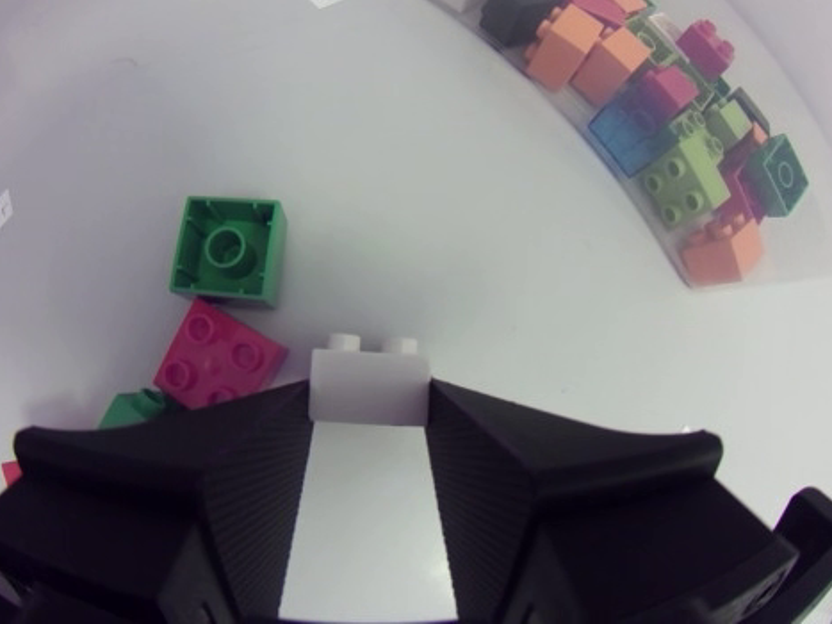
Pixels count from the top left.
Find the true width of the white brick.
I'd say 1.8 centimetres.
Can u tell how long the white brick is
Best guess, 3.0 centimetres.
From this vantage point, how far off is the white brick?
Close to 10.0 centimetres.
